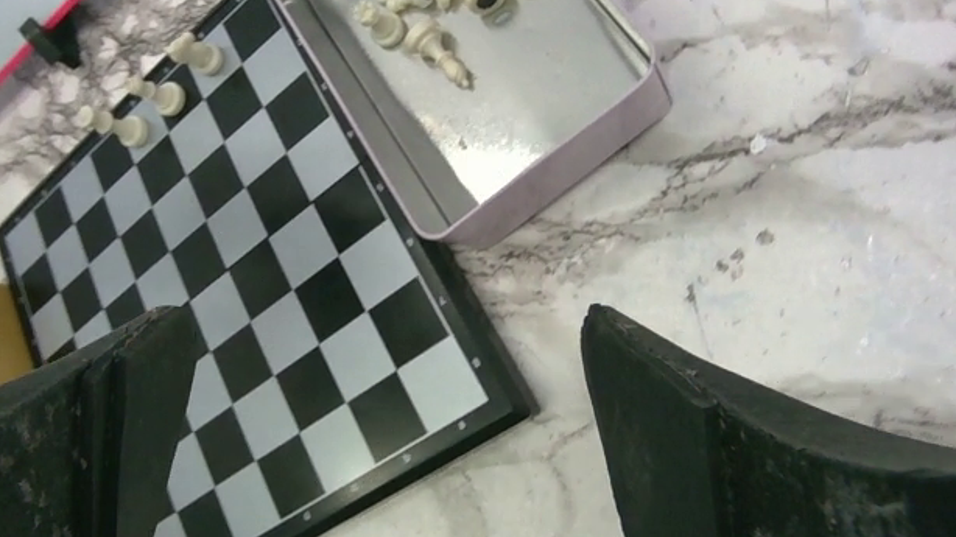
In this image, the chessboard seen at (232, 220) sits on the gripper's left.
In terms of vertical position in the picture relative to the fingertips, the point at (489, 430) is further down.
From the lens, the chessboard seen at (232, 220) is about 37cm away.
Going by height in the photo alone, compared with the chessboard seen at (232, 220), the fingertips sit lower.
